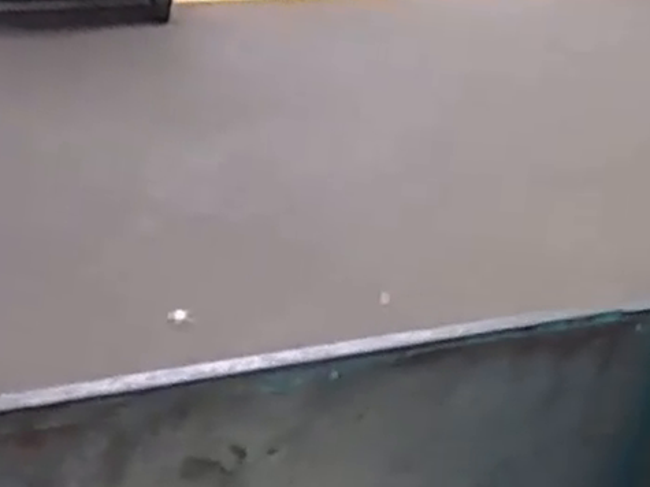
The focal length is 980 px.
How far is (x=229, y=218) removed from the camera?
2.309 m

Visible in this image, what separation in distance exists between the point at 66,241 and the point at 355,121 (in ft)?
2.709

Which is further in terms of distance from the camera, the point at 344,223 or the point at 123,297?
the point at 344,223

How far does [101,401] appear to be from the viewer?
29.09 inches

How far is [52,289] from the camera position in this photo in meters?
2.140

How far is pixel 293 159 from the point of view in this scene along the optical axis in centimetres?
249.4

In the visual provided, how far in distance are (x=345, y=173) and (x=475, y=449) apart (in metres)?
1.600

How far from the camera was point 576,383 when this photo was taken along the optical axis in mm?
888

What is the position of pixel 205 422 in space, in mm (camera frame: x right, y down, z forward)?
(-93, 140, 774)

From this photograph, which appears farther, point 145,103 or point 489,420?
point 145,103

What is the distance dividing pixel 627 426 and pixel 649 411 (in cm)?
3.0

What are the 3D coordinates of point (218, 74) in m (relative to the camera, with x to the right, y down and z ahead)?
(-0.283, -0.453, 2.779)

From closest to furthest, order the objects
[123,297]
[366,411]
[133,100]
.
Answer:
[366,411] → [123,297] → [133,100]

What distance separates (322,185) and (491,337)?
1618 mm

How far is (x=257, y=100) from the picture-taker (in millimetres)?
2675

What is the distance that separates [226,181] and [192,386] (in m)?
1.679

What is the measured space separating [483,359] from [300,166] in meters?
1.665

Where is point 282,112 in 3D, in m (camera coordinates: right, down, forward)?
(-0.106, -0.337, 2.644)

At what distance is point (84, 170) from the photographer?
7.705ft

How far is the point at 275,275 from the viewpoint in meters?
2.157

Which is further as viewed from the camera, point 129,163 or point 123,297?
point 129,163

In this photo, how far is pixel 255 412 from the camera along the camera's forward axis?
0.786 metres

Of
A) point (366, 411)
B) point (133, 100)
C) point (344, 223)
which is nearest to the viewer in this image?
point (366, 411)
